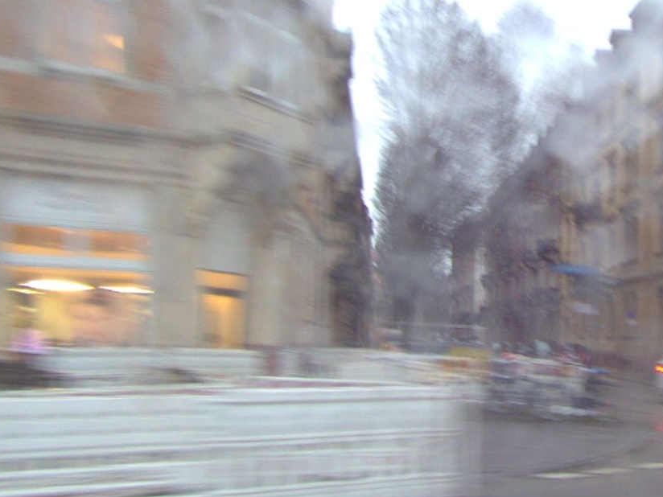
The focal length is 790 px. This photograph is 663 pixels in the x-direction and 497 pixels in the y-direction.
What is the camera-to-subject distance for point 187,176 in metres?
16.7

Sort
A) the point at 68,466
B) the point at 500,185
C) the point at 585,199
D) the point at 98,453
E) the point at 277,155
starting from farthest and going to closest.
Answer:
the point at 585,199 → the point at 277,155 → the point at 500,185 → the point at 68,466 → the point at 98,453

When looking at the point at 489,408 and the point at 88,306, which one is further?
the point at 489,408

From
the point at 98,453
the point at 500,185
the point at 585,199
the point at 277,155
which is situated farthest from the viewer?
the point at 585,199

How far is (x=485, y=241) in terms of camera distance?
16.8m

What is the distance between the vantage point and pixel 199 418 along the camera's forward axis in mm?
7563

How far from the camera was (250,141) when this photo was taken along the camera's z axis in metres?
16.5

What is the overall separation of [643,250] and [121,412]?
32748 mm

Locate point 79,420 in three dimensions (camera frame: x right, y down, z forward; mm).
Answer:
(-1737, 1184, 6024)

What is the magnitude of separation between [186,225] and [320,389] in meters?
8.91

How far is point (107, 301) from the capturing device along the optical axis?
24.8ft

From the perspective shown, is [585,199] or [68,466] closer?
[68,466]

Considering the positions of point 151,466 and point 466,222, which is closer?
point 151,466

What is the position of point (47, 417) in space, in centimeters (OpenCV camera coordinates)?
(-193, 115, 598)

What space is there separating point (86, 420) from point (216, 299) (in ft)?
6.89

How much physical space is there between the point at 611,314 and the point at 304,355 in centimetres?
3110

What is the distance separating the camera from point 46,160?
52.2 ft

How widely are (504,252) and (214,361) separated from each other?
9.31m

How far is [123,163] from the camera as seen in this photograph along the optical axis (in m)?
16.3

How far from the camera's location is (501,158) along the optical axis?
14.3 metres

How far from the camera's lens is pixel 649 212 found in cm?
3526

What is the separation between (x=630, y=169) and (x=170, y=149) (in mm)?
28254

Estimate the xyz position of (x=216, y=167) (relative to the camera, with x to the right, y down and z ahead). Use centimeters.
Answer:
(-211, -146, 1628)
